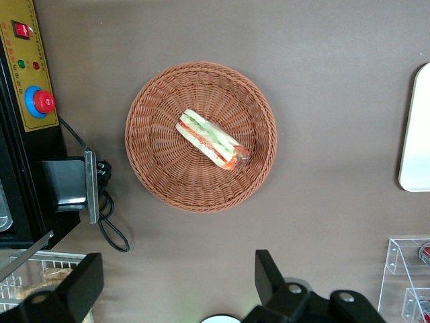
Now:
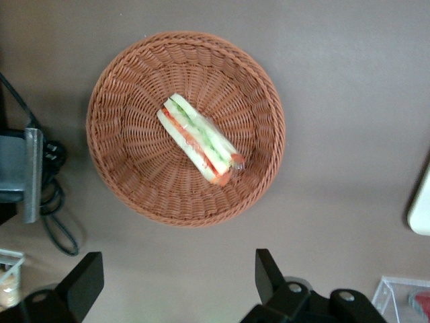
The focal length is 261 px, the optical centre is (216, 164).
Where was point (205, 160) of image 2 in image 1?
[215, 153]
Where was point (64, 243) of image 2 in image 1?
[118, 242]
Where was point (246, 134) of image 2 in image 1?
[247, 131]
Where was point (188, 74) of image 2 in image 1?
[194, 93]
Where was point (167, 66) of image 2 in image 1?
[178, 89]
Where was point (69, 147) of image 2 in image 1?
[113, 164]
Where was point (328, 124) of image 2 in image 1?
[312, 112]
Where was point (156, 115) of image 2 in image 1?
[175, 127]
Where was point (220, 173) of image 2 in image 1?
[228, 160]
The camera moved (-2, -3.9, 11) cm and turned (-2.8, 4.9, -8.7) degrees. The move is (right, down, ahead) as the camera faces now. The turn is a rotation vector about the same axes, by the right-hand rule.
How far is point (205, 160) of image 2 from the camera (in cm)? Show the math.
In image 1: (215, 153)
Lens distortion: small
Corrected for the turn = (215, 153) rotated by (2.8, -4.9, 8.7) degrees = (195, 138)
Shift in y = 138 - 160 = -22 px
Pixels from centre = 138 - 164 = -26 px
Depth = (focal length * move down - pixels from centre * move ahead) / shift = (261 * (-3.9) - (-26) * 11) / (-22) = (-1017.9 - (-286)) / (-22) = -731.9 / (-22) = 33.3 cm
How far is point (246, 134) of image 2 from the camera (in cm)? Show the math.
In image 1: (247, 131)
Lens distortion: small
Corrected for the turn = (247, 131) rotated by (2.8, -4.9, 8.7) degrees = (230, 122)
Shift in x = 230 - 246 = -16 px
Pixels from centre = 230 - 216 = 14 px
Depth = (focal length * move right - pixels from centre * move ahead) / shift = (261 * (-2) - 14 * 11) / (-16) = (-522 - 154) / (-16) = -676 / (-16) = 42.2 cm
